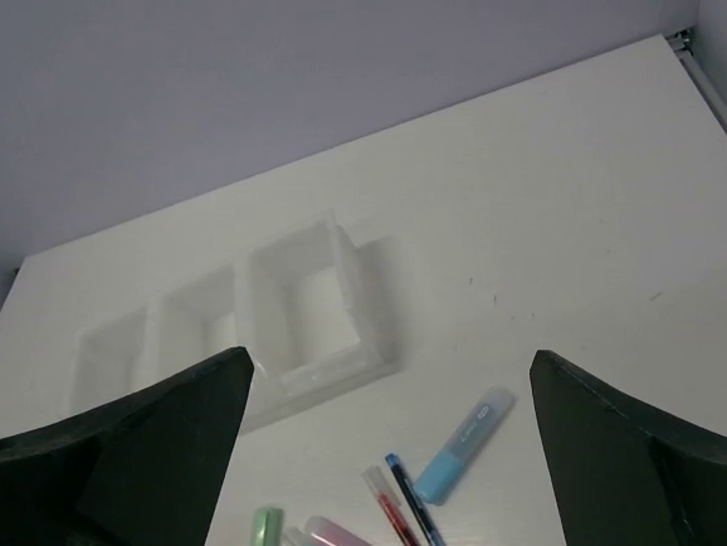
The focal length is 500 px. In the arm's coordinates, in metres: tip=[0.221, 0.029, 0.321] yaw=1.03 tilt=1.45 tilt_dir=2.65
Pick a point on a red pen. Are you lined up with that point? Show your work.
Red pen: at (396, 522)
Where the gripper would land if lowered vertically: (545, 518)
Error right in the image: about -0.123 m
Error up in the image: about 0.002 m
Image right, in the arm's axes = (cos(yaw), sin(yaw)) = (cos(1.03), sin(1.03)) = (0.515, 0.857)
Image up, in the arm's axes = (-sin(yaw), cos(yaw)) = (-0.857, 0.515)
Move = error right * image right + error up * image up = -0.123 * (0.515, 0.857) + 0.002 * (-0.857, 0.515) = (-0.065, -0.104) m
Goal = tip + move = (0.221, 0.029) + (-0.065, -0.104) = (0.156, -0.075) m
Distance to move = sqrt((-0.065)^2 + (-0.104)^2) = 0.123 m
Lined up (within 0.02 m)? 0.123 >= 0.02, so no
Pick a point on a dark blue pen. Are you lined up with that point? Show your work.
Dark blue pen: at (419, 513)
Where the gripper would land if lowered vertically: (545, 518)
Error right in the image: about -0.103 m
Error up in the image: about 0.008 m
Image right, in the arm's axes = (cos(yaw), sin(yaw)) = (cos(1.03), sin(1.03)) = (0.515, 0.857)
Image up, in the arm's axes = (-sin(yaw), cos(yaw)) = (-0.857, 0.515)
Move = error right * image right + error up * image up = -0.103 * (0.515, 0.857) + 0.008 * (-0.857, 0.515) = (-0.060, -0.084) m
Goal = tip + move = (0.221, 0.029) + (-0.060, -0.084) = (0.161, -0.055) m
Distance to move = sqrt((-0.060)^2 + (-0.084)^2) = 0.103 m
Lined up (within 0.02 m)? 0.103 >= 0.02, so no
